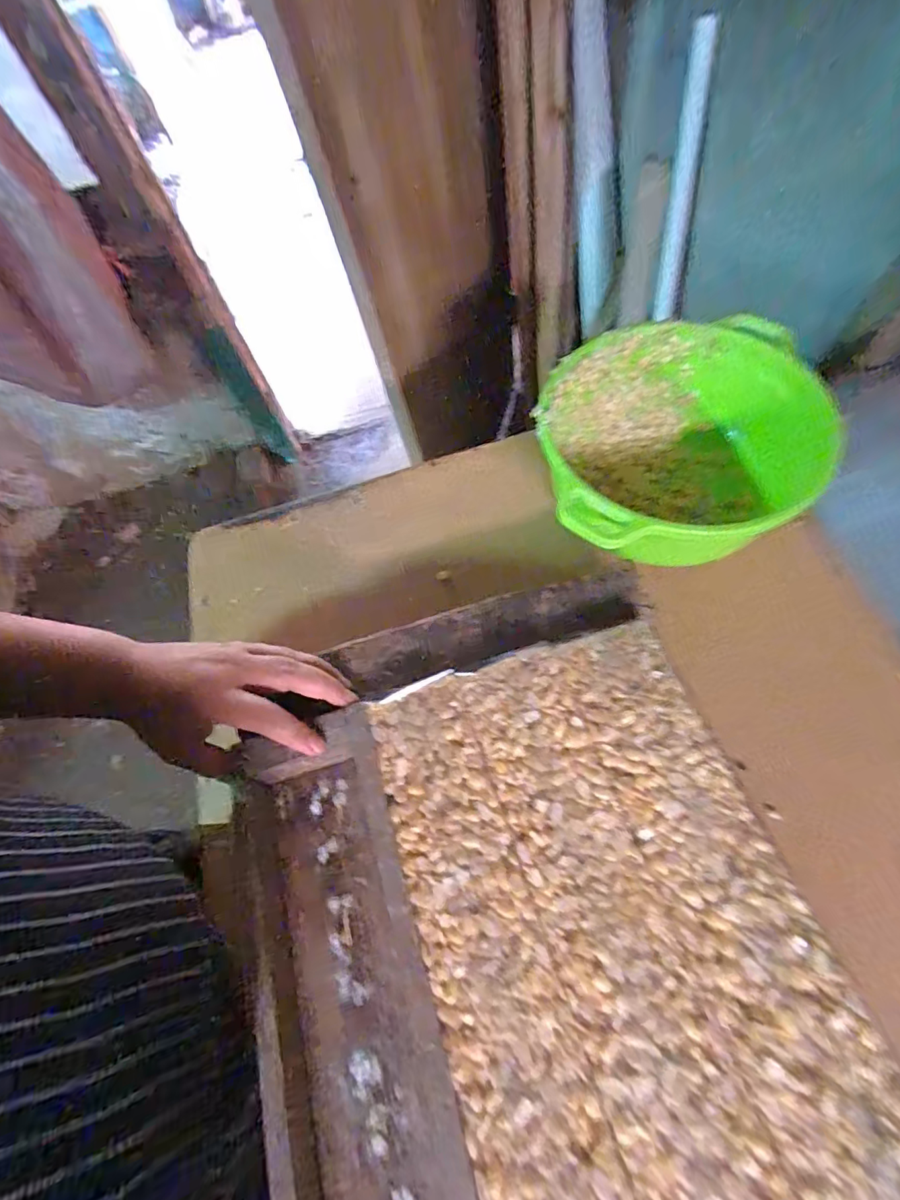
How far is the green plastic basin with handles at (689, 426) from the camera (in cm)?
41.4
